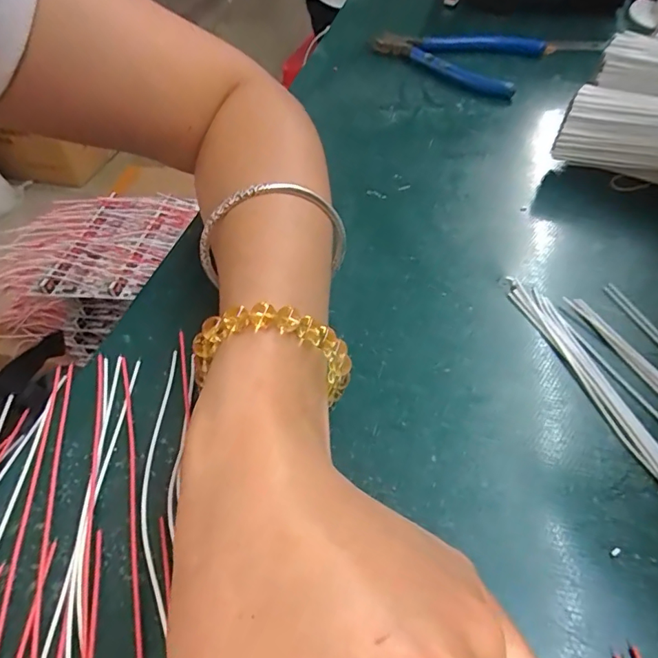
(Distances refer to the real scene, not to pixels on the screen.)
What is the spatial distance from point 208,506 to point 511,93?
0.361 metres

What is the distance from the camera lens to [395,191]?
305mm

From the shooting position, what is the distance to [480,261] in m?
0.258

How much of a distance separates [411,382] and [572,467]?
68 mm

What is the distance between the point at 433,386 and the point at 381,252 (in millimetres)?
90

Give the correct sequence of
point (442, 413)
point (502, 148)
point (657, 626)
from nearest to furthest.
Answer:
point (657, 626), point (442, 413), point (502, 148)

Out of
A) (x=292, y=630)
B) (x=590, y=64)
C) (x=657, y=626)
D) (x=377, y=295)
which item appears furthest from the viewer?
(x=590, y=64)

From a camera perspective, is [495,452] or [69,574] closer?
[69,574]

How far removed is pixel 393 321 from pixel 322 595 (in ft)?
0.497

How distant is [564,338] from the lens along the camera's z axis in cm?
22.2

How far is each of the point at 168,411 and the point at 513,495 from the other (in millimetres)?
138

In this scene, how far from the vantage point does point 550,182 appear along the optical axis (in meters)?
0.306

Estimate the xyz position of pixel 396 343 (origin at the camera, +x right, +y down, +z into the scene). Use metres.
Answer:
(0.031, 0.007, 0.227)

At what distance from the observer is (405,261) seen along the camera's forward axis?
0.264 m

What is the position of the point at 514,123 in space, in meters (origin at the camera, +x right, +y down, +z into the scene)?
(0.130, -0.144, 0.343)

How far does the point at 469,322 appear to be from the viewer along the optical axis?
231 millimetres

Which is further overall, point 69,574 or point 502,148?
point 502,148

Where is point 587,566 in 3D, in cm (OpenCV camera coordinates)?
(8.6, 7.8, 16.2)

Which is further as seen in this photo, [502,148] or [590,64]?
[590,64]

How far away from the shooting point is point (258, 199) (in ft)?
0.640

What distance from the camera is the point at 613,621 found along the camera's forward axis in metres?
0.152

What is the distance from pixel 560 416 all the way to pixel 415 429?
5.8cm

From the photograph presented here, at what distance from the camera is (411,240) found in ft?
0.910
